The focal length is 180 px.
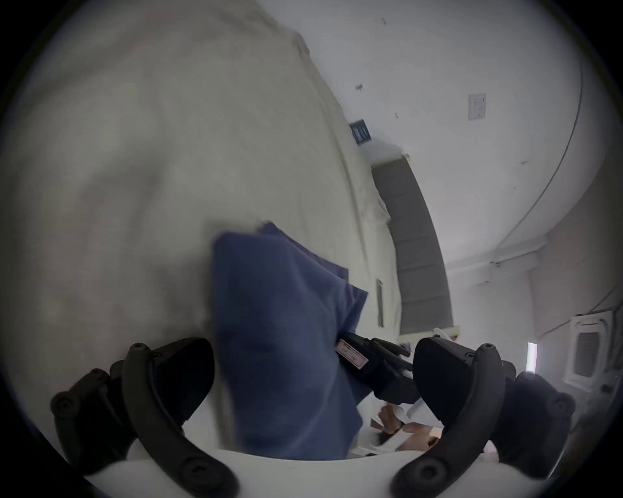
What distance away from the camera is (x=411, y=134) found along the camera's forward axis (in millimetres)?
991

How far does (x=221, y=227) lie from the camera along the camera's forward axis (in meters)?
0.106

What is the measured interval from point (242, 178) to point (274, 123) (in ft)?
0.354

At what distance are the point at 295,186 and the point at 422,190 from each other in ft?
5.825

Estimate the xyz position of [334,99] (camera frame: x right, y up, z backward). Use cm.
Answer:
(11.2, 73.7, -70.4)

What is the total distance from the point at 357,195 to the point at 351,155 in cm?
23.0

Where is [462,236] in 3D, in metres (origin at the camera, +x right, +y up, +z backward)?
(2.496, 0.223, -2.392)

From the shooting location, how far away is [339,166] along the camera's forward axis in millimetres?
406

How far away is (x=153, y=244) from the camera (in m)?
0.065

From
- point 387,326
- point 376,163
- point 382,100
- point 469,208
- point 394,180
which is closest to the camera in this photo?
point 387,326

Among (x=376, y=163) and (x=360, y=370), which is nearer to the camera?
(x=360, y=370)

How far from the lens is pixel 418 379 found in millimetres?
68

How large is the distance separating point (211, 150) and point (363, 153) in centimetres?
133.1

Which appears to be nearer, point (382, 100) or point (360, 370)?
point (360, 370)

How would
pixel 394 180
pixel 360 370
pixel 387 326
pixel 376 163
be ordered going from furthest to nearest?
1. pixel 376 163
2. pixel 394 180
3. pixel 387 326
4. pixel 360 370

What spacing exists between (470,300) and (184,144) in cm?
460.9

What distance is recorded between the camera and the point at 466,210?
5.726 ft

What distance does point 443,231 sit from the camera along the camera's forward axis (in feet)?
7.427

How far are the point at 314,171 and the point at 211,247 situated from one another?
0.702 feet

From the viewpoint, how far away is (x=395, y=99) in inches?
30.39

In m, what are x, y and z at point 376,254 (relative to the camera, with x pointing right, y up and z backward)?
(0.225, -0.017, -0.618)

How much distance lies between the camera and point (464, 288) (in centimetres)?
303.4
